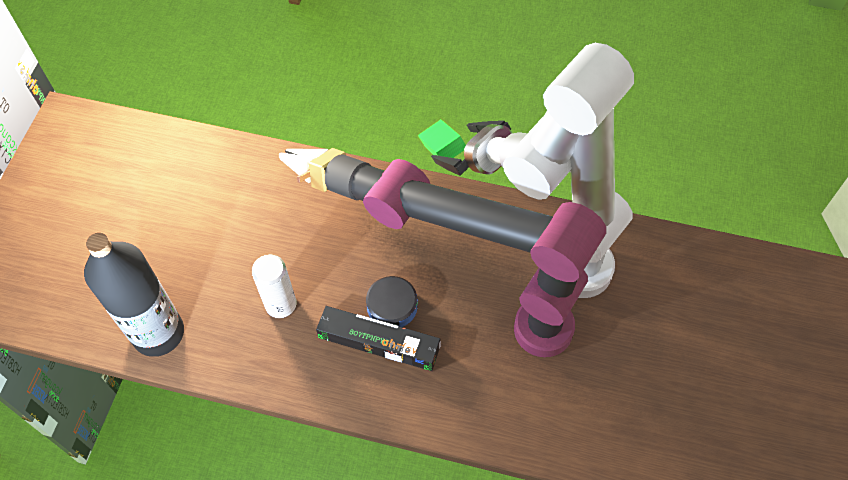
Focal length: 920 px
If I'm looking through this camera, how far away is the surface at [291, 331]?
The depth is 1.52 meters.
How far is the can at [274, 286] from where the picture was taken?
1.43 meters.
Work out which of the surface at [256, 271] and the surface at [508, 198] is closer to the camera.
The surface at [256, 271] is the nearer one.
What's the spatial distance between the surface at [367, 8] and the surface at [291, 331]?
Looks like 1.73 meters.
